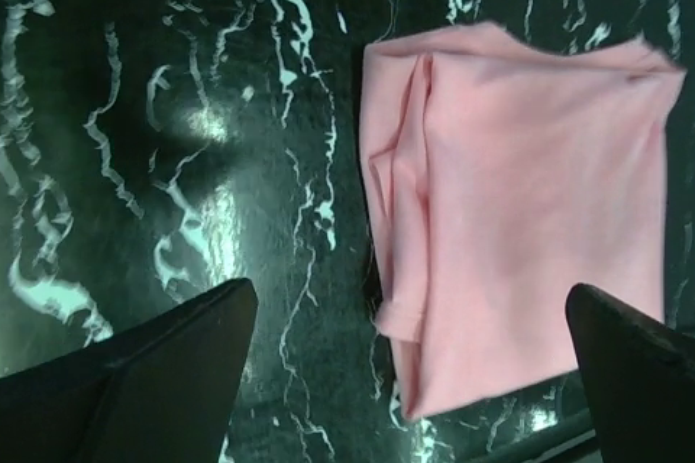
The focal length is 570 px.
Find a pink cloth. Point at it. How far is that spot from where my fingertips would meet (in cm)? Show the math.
Where the fingertips would meet: at (410, 295), depth ≈ 14.9 cm
Pink cloth: at (513, 159), depth ≈ 32.0 cm
Ahead = object depth − fingertip depth = 32.0 − 14.9 = 17.1 cm
Right of the fingertips ≈ 5.6 cm
Down from the fingertips ≈ -5.5 cm
Distance = √(ahead² + right² + down²) = √(17.1² + 5.6² + (-5.5)²) = 18.8 cm
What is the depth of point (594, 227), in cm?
35.7
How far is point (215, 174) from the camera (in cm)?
26.4
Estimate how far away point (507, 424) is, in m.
0.407
